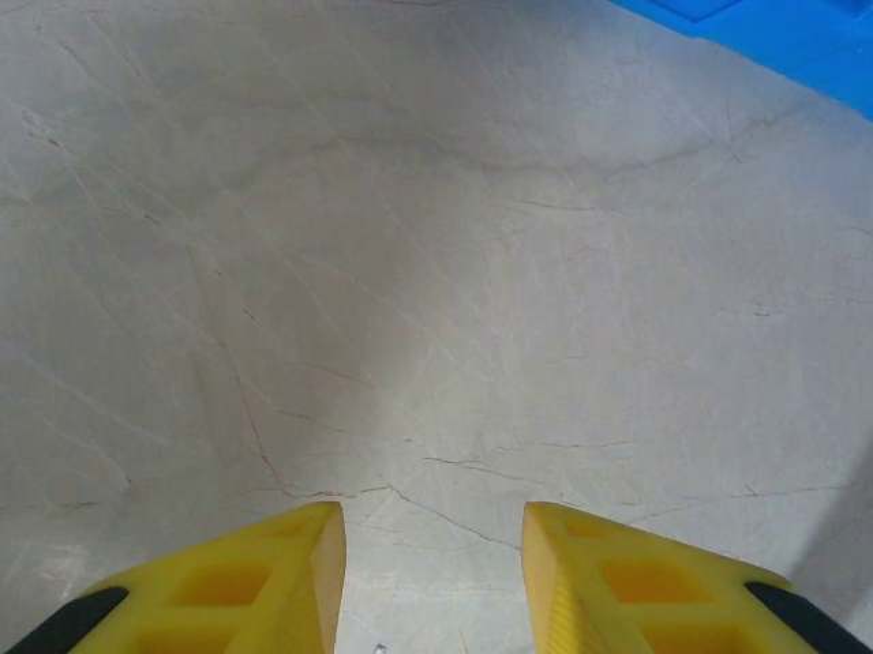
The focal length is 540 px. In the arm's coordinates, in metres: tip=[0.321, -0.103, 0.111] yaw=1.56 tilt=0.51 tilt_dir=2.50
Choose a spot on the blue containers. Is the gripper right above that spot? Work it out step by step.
Blue containers: pixel (779, 34)
Spot straight below the gripper: (343, 421)
Gap right in the picture ≈ 0.132 m
Gap up in the picture ≈ 0.124 m
Picture right, in the arm's axes = (cos(yaw), sin(yaw)) = (cos(1.56), sin(1.56)) = (0.011, 1.000)
Picture up, in the arm's axes = (-sin(yaw), cos(yaw)) = (-1.000, 0.011)
Move = gap right × picture right + gap up × picture up = 0.132 × (0.011, 1.000) + 0.124 × (-1.000, 0.011) = (-0.123, 0.133) m
Goal = tip + move = (0.321, -0.103) + (-0.123, 0.133) = (0.198, 0.030) m
Length of the move = √((-0.123)² + 0.133²) = 0.181 m
Lined up (within 0.02 m)? 0.181 ≥ 0.02, so no
